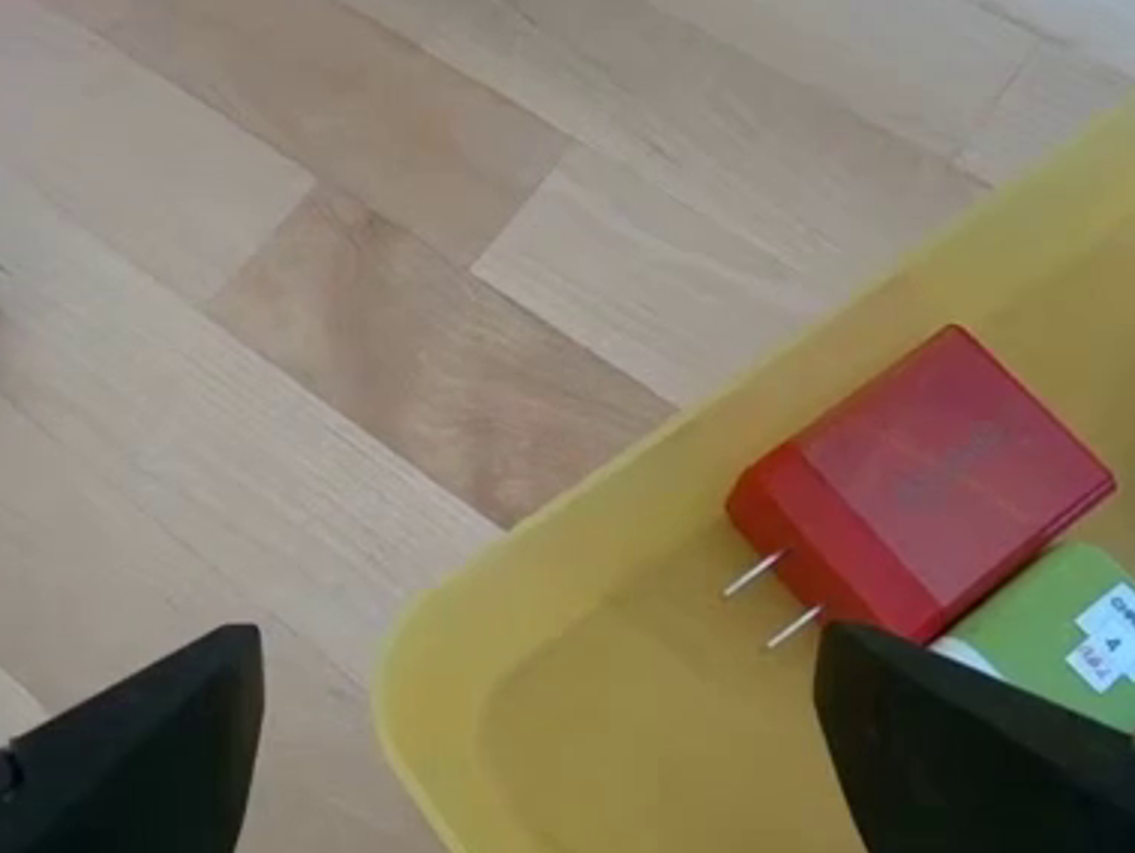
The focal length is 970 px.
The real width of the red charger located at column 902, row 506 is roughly 5.8 centimeters.
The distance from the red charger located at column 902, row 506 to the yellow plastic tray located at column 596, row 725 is 7.5 centimeters.
